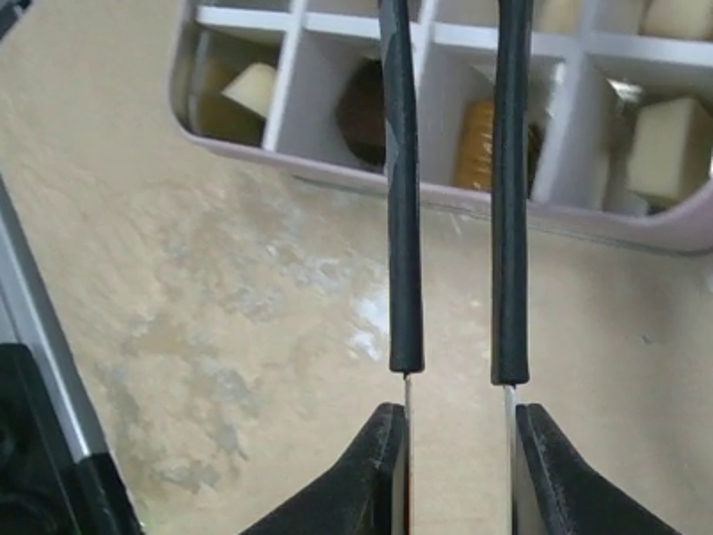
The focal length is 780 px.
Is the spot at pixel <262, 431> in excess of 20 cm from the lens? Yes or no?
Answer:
Yes.
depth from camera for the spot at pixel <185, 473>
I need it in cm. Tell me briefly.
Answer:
Approximately 32.7 cm.
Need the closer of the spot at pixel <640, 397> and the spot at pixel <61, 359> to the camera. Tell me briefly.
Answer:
Looks like the spot at pixel <640, 397>.
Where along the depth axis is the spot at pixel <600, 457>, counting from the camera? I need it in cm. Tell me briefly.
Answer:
Approximately 23.0 cm.
